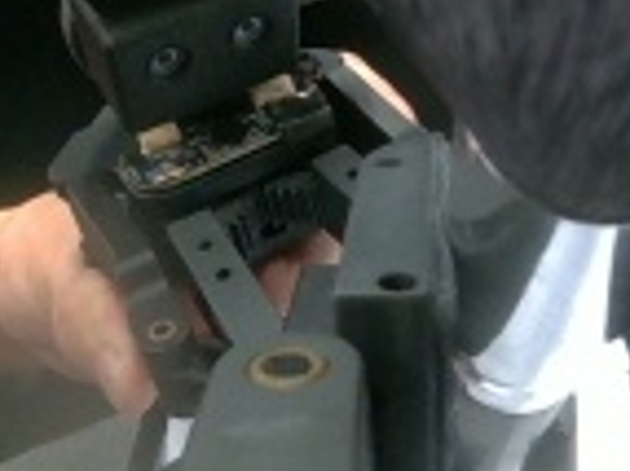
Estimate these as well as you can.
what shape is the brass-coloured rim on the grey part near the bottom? a round ring
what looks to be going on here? someone seems to be holding or handling a dark grey mechanical device, but the exact task isn't clear.
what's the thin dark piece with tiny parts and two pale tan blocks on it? it looks like a small circuit board with connectors on it.
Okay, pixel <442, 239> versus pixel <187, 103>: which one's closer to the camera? pixel <442, 239>
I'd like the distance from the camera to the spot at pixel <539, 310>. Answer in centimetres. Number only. 8.7
